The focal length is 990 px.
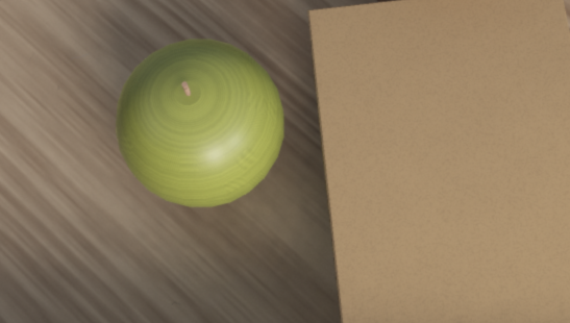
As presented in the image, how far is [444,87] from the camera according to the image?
0.46m

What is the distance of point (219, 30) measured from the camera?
544 millimetres

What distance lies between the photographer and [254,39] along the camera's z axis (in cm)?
54.0

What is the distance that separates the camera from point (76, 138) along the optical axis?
0.53 m

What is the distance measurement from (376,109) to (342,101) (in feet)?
0.05

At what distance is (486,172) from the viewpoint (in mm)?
446

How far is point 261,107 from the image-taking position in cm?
45.9

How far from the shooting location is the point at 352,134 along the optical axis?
456mm

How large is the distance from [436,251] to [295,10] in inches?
6.89

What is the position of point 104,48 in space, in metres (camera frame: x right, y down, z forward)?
(-0.099, -0.062, 0.545)

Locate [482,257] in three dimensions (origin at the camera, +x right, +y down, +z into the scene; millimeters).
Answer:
(87, 42, 433)

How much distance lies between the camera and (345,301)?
43.1 cm

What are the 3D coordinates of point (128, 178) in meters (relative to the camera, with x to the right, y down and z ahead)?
(-0.082, 0.009, 0.519)

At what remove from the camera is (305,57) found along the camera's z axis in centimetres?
53.5
